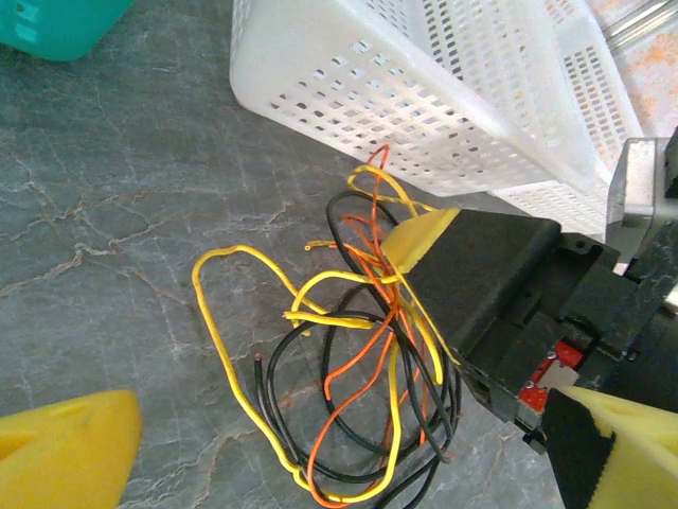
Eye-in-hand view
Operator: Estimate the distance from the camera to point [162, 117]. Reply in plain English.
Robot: In camera coordinates, point [162, 117] has a depth of 201 millimetres.
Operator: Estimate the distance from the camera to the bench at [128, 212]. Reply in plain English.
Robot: In camera coordinates, the bench at [128, 212] has a depth of 176 millimetres.
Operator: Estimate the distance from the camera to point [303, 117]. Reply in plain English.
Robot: In camera coordinates, point [303, 117] has a depth of 229 millimetres.
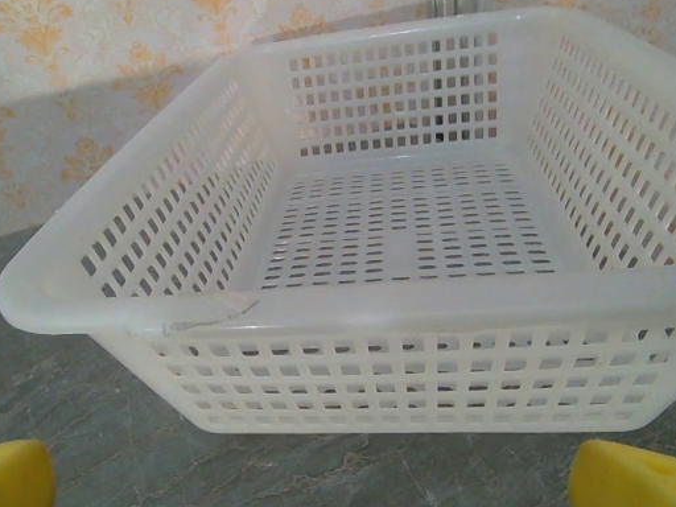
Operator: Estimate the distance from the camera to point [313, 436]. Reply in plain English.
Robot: In camera coordinates, point [313, 436] has a depth of 224 millimetres.
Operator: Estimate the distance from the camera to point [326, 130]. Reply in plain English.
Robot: In camera coordinates, point [326, 130] has a depth of 431 millimetres.
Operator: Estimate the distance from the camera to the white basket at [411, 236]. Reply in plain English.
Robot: In camera coordinates, the white basket at [411, 236] has a depth of 337 millimetres.
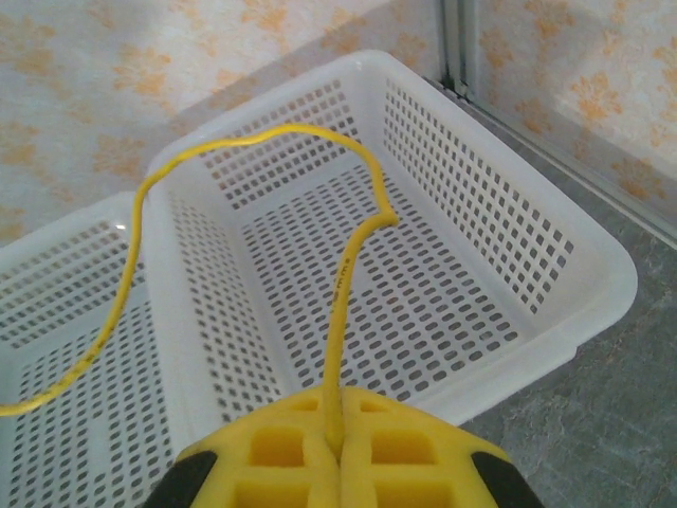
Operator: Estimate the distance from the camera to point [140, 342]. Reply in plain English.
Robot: In camera coordinates, point [140, 342] has a depth of 406 millimetres.
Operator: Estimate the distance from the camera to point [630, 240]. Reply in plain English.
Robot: In camera coordinates, point [630, 240] has a depth of 344 millimetres.
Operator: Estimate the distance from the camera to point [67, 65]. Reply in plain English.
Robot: In camera coordinates, point [67, 65] has a depth of 372 millimetres.
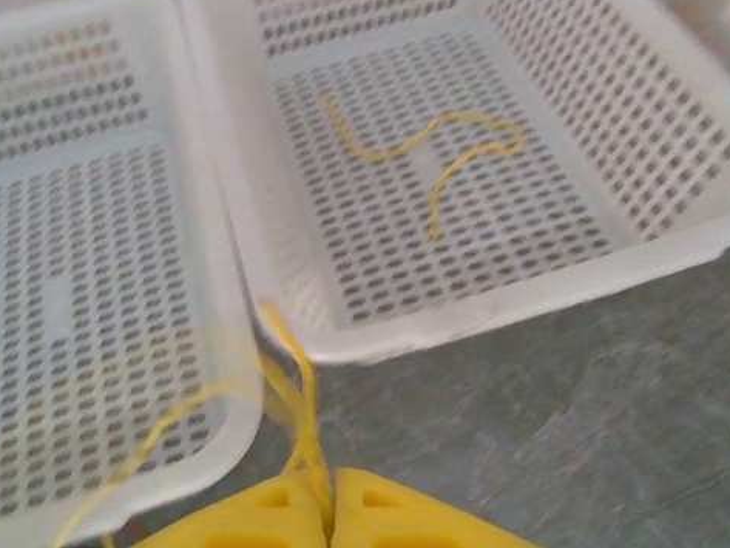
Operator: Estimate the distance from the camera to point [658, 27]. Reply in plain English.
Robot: In camera coordinates, point [658, 27] has a depth of 344 millimetres.
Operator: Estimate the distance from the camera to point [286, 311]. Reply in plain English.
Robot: In camera coordinates, point [286, 311] has a depth of 263 millimetres.
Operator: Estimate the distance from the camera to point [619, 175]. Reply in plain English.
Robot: In camera coordinates, point [619, 175] has a depth of 387 millimetres.
